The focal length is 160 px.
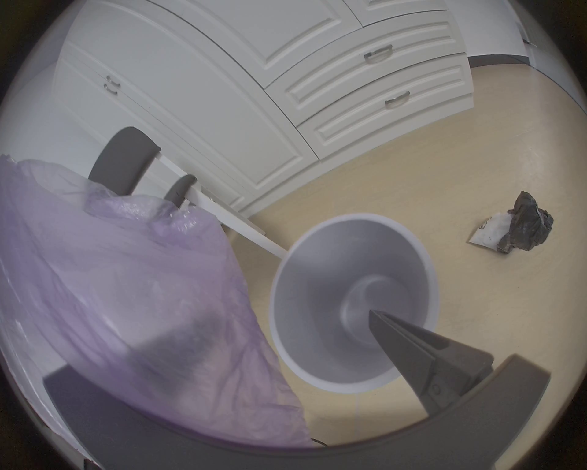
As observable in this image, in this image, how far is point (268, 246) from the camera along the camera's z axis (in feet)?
1.269

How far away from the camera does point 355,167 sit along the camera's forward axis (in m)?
0.621

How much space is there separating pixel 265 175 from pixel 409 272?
712 millimetres

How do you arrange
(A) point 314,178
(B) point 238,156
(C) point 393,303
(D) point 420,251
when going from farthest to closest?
(A) point 314,178, (B) point 238,156, (C) point 393,303, (D) point 420,251

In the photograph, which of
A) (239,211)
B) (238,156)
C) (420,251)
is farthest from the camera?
(239,211)

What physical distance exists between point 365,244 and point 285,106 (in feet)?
1.789

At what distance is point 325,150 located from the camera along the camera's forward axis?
623 mm

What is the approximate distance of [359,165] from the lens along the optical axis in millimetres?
609

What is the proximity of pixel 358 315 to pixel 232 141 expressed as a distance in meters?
0.769

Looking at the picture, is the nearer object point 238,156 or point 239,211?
point 238,156

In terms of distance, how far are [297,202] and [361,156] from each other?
0.362 meters

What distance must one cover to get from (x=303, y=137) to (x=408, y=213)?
18.84 inches

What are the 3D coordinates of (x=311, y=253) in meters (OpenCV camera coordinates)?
(0.032, 0.031, 0.280)

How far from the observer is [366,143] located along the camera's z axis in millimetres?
585

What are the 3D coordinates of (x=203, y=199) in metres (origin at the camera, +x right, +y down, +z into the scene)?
(-0.168, -0.067, 0.270)

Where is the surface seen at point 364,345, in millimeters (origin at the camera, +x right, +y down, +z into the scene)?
(163, 249, 299)

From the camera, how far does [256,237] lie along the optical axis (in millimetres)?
360

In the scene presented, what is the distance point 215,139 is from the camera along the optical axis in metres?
0.573

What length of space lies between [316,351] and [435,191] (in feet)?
1.668

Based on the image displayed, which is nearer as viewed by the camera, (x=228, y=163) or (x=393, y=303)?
(x=393, y=303)

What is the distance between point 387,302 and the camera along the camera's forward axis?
326 millimetres

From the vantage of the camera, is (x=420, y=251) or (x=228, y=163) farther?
(x=228, y=163)

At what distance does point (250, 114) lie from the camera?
498 millimetres
